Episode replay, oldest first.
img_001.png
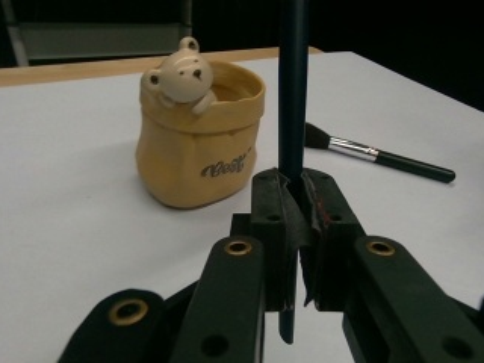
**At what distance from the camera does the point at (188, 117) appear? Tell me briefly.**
Estimated at 18.2 cm.

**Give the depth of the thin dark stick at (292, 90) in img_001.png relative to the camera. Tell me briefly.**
Maybe 7.9 cm.

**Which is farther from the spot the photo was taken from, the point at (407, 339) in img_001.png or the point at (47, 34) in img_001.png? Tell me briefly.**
The point at (47, 34) in img_001.png, I'd say.

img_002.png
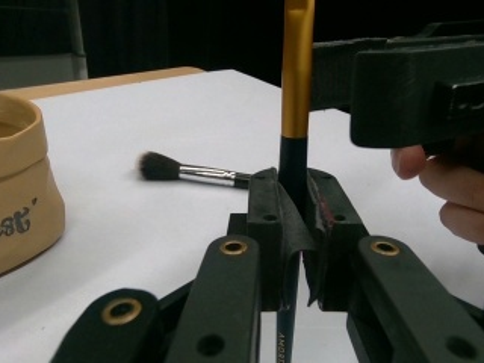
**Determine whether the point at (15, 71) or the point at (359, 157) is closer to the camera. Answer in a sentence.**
That would be the point at (359, 157).

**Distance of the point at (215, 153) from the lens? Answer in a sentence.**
It's roughly 32.5 cm from the lens.

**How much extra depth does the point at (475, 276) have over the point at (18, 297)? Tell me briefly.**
By about 5.4 cm.

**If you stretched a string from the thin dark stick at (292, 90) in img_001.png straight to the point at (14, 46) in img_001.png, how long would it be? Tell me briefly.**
Straight line: 163.4 cm.

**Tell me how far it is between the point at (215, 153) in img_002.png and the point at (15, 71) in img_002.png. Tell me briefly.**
Around 151.6 cm.

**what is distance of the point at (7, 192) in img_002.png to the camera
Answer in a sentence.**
The camera is 16.1 cm from the point at (7, 192) in img_002.png.

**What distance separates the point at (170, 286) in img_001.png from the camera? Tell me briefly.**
Approximately 17.8 cm.

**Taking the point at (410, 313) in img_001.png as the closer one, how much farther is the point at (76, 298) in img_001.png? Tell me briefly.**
11.5 cm behind.

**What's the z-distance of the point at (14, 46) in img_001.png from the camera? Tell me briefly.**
Estimated at 133.4 cm.

